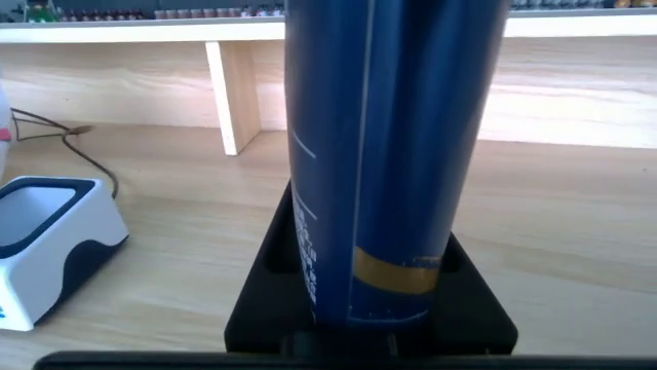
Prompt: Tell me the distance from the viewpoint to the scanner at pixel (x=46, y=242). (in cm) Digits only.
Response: 22.5

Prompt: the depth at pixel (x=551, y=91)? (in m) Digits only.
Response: 0.407

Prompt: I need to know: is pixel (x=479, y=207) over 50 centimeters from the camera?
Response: Nope

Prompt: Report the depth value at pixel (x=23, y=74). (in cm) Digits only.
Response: 59.4

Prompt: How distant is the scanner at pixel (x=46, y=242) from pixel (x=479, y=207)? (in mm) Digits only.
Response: 354

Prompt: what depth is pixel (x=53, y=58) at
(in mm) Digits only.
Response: 555

